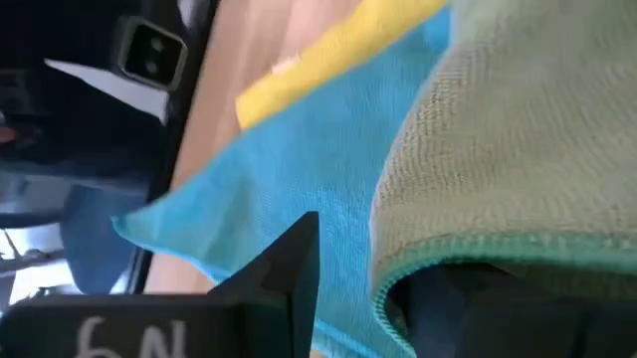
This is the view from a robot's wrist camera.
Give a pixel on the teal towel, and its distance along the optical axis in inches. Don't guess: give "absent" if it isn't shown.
299,169, 7 inches
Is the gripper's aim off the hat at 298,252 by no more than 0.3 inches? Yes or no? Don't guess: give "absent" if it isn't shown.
absent
